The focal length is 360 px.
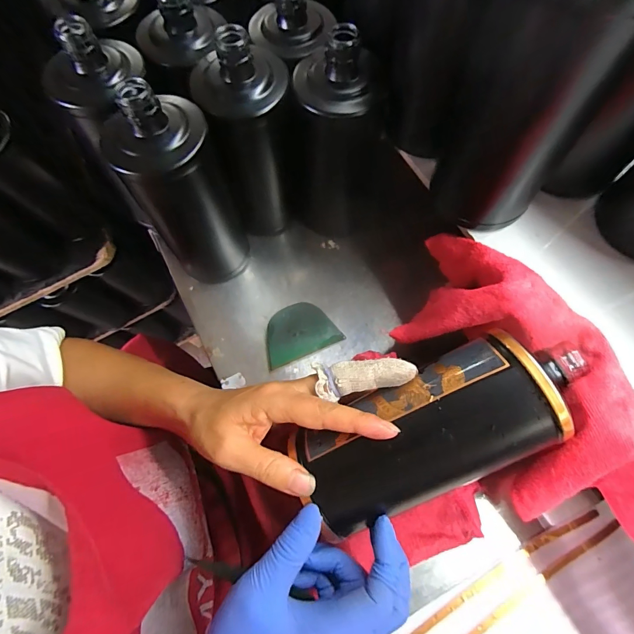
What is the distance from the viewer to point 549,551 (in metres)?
0.319

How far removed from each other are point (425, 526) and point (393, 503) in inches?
2.85

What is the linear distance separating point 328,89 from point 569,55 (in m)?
0.162

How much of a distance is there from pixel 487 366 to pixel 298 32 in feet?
1.007

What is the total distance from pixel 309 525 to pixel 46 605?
0.155 meters

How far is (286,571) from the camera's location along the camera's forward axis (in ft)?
0.679

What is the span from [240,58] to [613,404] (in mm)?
338

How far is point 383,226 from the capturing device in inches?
16.69

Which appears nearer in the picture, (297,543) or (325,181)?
(297,543)

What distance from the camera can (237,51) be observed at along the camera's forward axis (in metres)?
0.261

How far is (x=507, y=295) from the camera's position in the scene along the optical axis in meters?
0.245

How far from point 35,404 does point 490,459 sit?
0.302m

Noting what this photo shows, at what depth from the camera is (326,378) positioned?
0.245 meters

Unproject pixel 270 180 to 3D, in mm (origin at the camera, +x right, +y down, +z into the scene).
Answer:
(-53, -153, 409)

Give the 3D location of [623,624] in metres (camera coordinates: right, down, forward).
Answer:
(0.252, 0.253, 0.300)

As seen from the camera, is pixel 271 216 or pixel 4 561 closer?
pixel 4 561

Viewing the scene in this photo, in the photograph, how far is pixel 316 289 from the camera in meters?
0.408

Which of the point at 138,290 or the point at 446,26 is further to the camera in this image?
the point at 138,290

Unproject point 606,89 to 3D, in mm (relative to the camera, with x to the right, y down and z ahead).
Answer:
(187, -147, 235)

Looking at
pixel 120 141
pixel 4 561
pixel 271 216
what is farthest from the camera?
pixel 271 216

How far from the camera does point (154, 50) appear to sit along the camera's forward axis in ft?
1.017

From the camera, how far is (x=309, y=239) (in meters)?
0.429

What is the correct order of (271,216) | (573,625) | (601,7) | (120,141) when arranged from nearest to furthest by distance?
(601,7), (120,141), (573,625), (271,216)
